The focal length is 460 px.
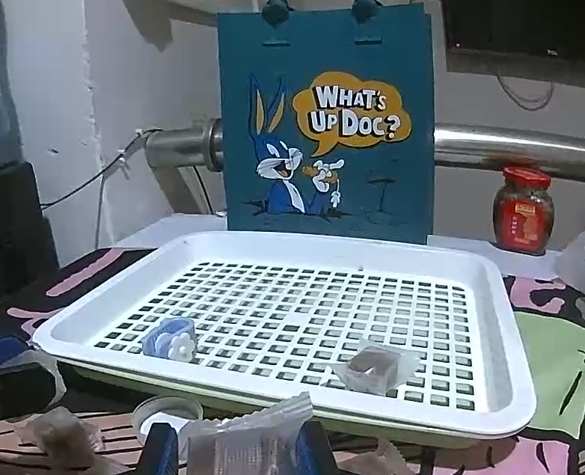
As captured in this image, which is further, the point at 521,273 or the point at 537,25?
the point at 537,25

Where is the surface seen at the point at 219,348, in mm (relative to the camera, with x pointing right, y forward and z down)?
(-50, 307, 76)

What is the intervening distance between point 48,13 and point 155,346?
0.553 m

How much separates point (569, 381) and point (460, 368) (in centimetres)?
8.9

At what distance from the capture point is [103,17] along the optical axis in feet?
1.894

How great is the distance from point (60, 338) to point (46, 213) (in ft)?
1.439

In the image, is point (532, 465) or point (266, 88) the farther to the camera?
point (266, 88)

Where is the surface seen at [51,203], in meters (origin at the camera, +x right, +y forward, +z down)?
(-0.368, 0.645, -0.065)

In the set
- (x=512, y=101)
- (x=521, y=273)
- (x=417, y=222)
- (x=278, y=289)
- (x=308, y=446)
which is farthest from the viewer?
(x=512, y=101)

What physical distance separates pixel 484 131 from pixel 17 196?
647 millimetres

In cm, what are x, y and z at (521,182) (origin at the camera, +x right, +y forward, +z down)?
(28.6, 52.4, -7.8)

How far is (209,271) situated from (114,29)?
0.424 meters

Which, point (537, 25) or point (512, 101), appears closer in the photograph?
point (537, 25)

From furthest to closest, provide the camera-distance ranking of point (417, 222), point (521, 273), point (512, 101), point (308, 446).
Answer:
point (512, 101) > point (417, 222) > point (521, 273) > point (308, 446)

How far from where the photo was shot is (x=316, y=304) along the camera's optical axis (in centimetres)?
37.2

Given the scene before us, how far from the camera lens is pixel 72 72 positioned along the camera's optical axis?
57.0cm

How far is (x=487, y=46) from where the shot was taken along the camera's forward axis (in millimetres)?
1410

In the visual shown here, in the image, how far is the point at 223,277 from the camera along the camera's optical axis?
1.419 feet

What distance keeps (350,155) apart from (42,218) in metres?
0.444

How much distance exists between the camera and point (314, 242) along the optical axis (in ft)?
1.496

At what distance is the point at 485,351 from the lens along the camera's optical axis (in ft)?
0.963

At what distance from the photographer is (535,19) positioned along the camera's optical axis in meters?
1.311

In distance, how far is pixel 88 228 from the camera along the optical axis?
0.641 m
